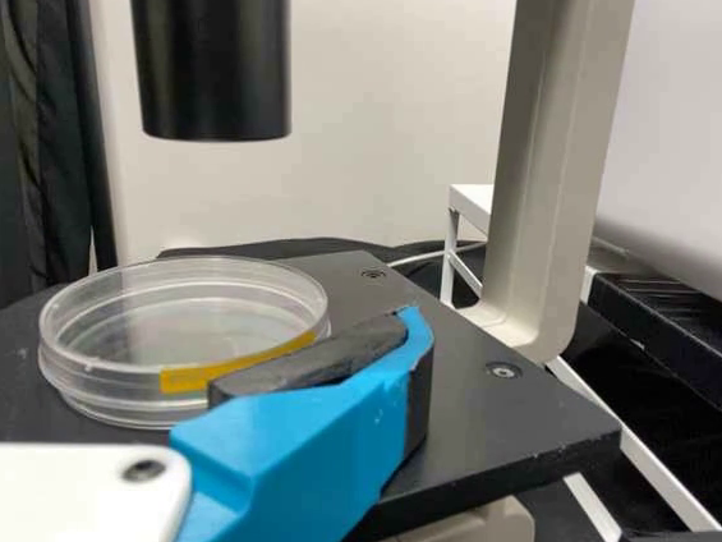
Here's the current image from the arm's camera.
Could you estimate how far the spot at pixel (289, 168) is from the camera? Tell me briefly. Around 1.008 m.
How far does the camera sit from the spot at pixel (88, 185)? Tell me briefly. The depth is 0.925 m.
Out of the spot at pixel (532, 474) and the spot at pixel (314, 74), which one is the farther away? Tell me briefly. That's the spot at pixel (314, 74).
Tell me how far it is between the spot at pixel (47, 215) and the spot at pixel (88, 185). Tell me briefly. Looks like 0.078 m.
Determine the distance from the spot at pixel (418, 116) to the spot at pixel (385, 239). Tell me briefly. It's about 0.230 m.
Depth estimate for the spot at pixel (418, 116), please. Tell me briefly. It's about 1.011 m away.
